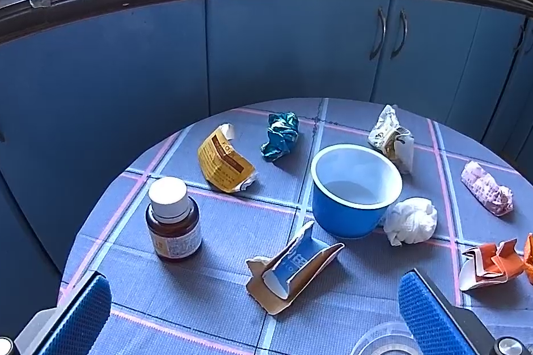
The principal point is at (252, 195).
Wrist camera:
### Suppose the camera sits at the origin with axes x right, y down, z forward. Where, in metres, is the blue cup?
[0.107, 0.003, 0.352]

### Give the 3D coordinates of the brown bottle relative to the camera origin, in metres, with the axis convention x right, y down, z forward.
[-0.063, 0.028, 0.261]

